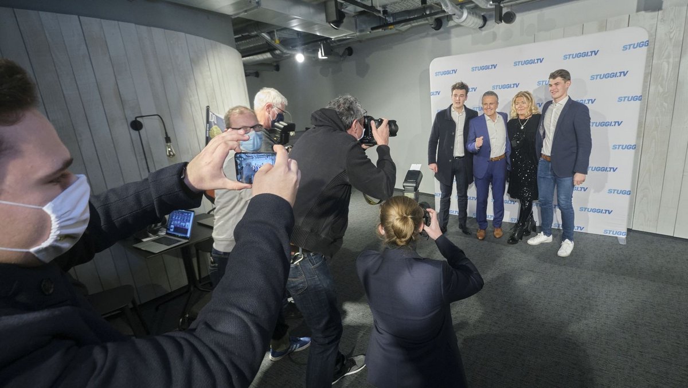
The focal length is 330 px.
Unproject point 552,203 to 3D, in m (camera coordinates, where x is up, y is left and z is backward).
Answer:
(-0.10, -2.13, -3.42)

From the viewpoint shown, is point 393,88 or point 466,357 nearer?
point 466,357

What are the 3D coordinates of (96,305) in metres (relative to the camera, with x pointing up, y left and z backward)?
(-0.74, 1.65, -2.23)

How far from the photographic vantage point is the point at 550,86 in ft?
10.4

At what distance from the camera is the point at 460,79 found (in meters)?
4.03

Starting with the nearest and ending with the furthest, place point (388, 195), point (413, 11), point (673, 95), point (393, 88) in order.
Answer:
point (388, 195)
point (673, 95)
point (413, 11)
point (393, 88)

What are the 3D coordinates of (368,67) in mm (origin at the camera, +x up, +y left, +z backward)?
(2160, -415, -5707)

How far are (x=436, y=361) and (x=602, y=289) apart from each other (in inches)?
83.4

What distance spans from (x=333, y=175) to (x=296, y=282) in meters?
0.54

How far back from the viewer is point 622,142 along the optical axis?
3.24 meters

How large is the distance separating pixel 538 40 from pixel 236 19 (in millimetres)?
3905

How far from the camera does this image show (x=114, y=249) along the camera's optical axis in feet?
9.11

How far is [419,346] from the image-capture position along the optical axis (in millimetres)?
1356

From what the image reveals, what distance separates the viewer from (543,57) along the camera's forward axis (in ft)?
11.4

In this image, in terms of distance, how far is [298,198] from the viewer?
1628 mm

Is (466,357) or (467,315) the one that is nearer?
(466,357)

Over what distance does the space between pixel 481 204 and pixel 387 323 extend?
2756mm

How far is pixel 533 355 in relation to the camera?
2.07 m

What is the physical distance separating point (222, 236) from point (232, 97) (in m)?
2.31

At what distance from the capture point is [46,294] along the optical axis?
513 mm

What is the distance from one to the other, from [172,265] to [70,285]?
290 centimetres

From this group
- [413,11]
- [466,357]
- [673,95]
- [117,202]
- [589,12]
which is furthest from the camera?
[413,11]

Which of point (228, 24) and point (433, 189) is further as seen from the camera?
point (433, 189)
